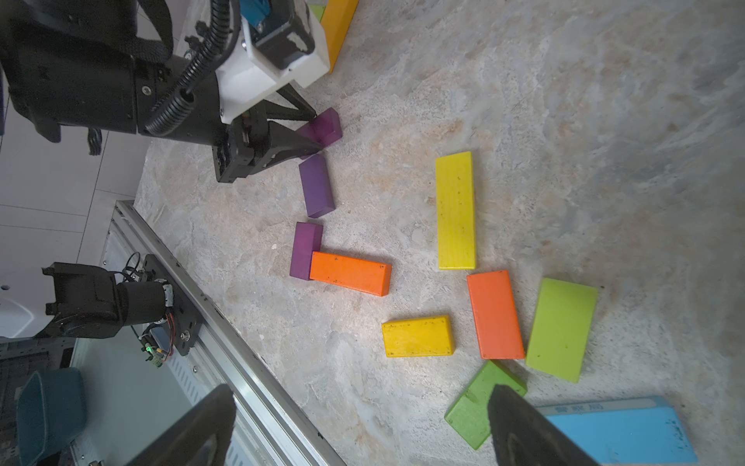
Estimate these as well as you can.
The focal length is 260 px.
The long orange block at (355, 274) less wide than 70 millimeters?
Yes
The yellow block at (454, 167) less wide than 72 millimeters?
Yes
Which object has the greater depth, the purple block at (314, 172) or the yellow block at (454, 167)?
purple block
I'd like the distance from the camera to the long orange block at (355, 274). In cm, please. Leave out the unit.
26.3
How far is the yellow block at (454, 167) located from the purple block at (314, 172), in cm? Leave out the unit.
15.4
